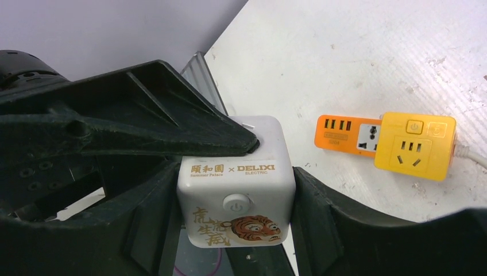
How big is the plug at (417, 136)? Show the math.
Actual span ≈ 5.9 cm
Edge pixels: (409, 175), (422, 114)
Apparent span = √((422 - 409)² + (175 - 114)²) = 62 px
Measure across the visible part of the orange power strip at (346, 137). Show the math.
Actual span ≈ 4.7 cm
Edge pixels: (344, 151), (350, 117)
Apparent span = √((350 - 344)² + (151 - 117)²) = 35 px
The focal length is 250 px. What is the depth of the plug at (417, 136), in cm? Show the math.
Distance = focal length · actual span / apparent span = 250 · 5.9 / 62 = 23.8 cm
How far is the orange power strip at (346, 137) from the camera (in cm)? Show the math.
Distance = focal length · actual span / apparent span = 250 · 4.7 / 35 = 33.6 cm
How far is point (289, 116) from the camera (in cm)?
43.6
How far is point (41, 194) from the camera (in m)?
0.132
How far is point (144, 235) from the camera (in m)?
0.084
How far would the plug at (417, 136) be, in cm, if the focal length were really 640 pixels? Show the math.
Distance = focal length · actual span / apparent span = 640 · 5.9 / 62 = 60.9 cm
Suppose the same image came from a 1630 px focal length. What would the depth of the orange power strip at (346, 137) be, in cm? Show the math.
Distance = focal length · actual span / apparent span = 1630 · 4.7 / 35 = 218.9 cm
